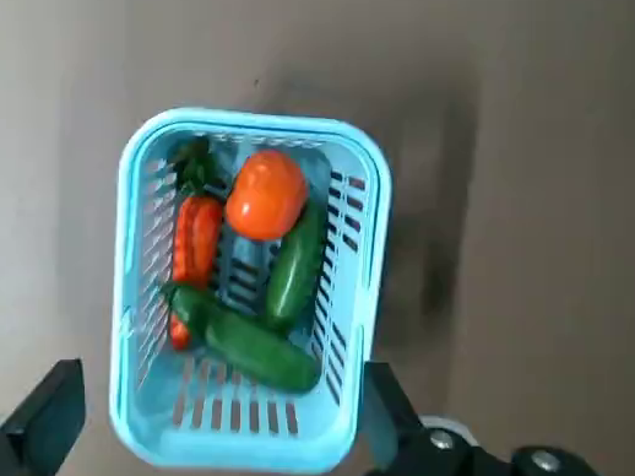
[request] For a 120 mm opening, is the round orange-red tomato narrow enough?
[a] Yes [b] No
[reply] a
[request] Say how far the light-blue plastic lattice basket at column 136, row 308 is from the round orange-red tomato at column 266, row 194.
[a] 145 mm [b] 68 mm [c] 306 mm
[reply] a
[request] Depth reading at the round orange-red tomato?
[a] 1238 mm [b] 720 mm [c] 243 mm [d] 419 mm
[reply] d
